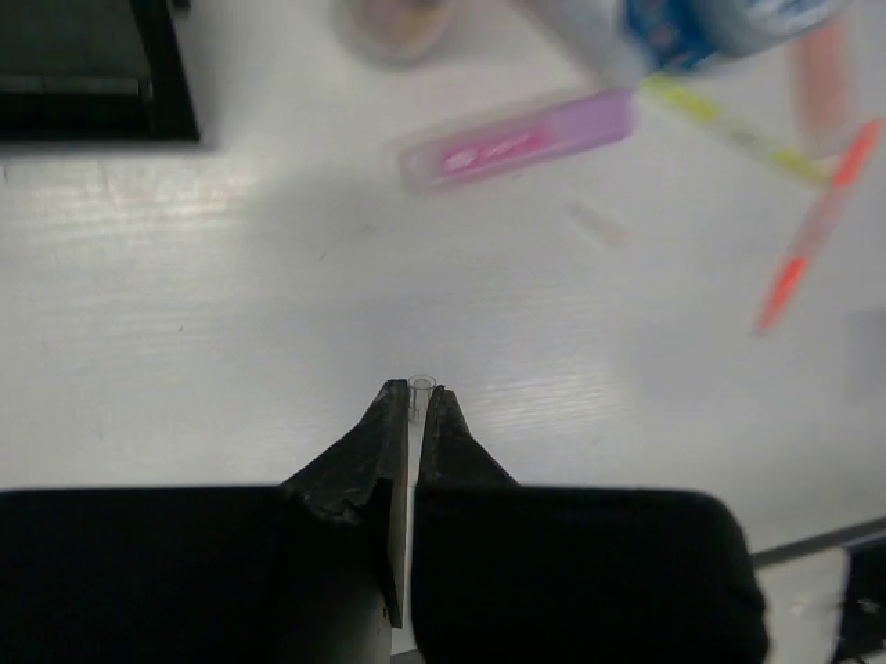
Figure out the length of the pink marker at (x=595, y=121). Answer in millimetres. 112
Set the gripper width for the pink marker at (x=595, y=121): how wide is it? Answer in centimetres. 2.1
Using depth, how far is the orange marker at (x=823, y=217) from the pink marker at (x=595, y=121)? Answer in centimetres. 17.7
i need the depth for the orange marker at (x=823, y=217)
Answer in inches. 12.9
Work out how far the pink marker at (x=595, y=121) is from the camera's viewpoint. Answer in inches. 10.0
